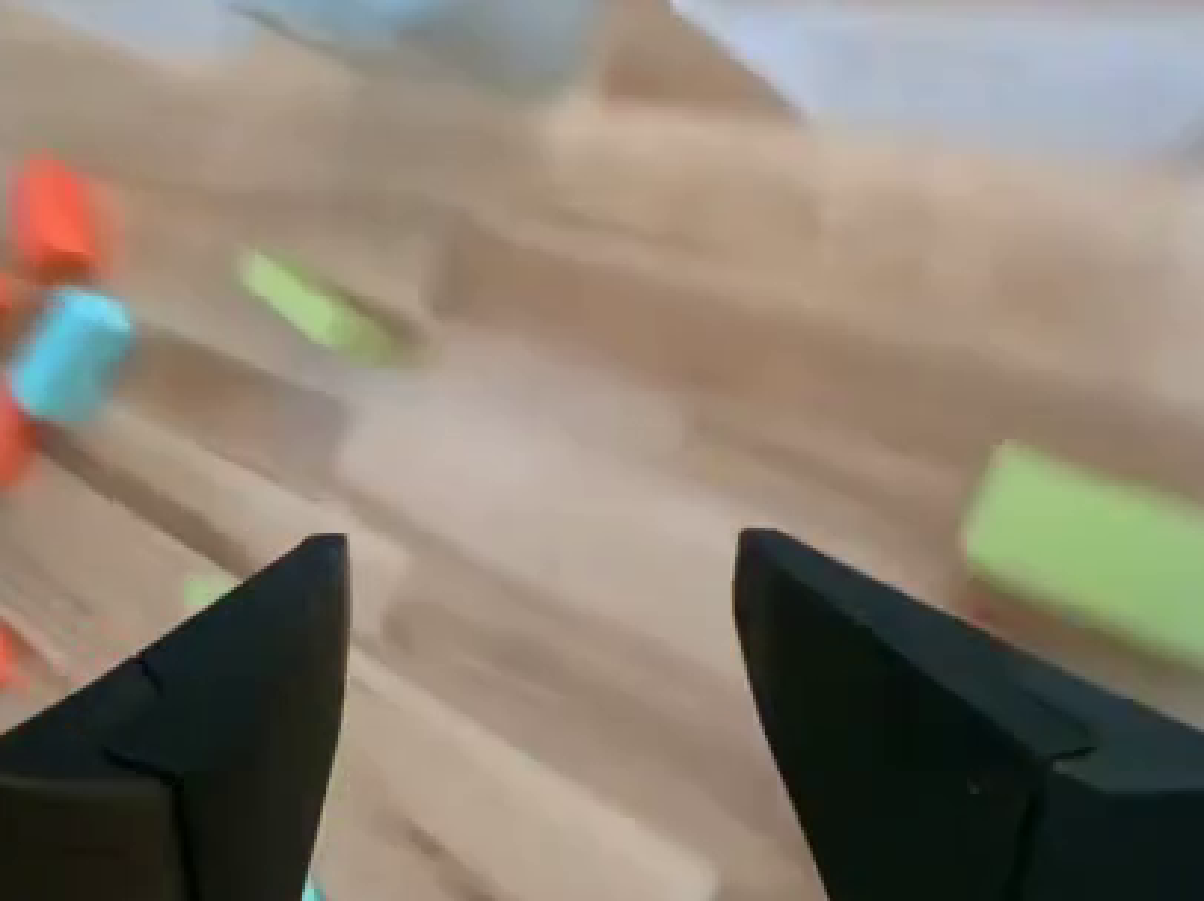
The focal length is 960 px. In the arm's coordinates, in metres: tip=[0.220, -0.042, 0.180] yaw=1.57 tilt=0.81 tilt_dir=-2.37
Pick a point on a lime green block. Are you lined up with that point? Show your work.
Lime green block: at (1172, 576)
Where the gripper would land if lowered straight down: (927, 582)
Gap right in the image: about 0.056 m
Gap up in the image: about 0.000 m
Image right, in the arm's axes = (cos(yaw), sin(yaw)) = (cos(1.57), sin(1.57)) = (0.001, 1.000)
Image up, in the arm's axes = (-sin(yaw), cos(yaw)) = (-1.000, 0.001)
Move = gap right * image right + gap up * image up = 0.056 * (0.001, 1.000) + 0.000 * (-1.000, 0.001) = (0.000, 0.056) m
Target = tip + move = (0.220, -0.042) + (0.000, 0.056) = (0.220, 0.014) m
Length of the move = sqrt(0.000^2 + 0.056^2) = 0.056 m
Lined up (within 0.02 m)? 0.056 >= 0.02, so no
